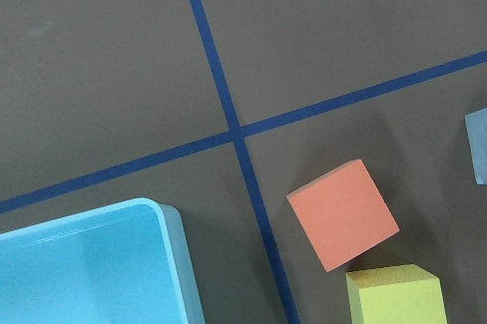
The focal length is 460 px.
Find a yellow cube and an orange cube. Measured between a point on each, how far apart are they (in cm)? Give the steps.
Yellow cube: at (396, 305), depth ≈ 33.0 cm
Orange cube: at (343, 214), depth ≈ 34.1 cm
Gap in the image plane ≈ 7.2 cm
Depth gap = 34.1 - 33.0 = 1.1 cm
Straight-line distance = sqrt(gap in the image plane^2 + depth gap^2) = sqrt(7.2^2 + 1.1^2) = 7.3 cm
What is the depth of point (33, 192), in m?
0.40
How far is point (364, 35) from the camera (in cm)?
42.1
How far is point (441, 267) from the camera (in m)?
0.40
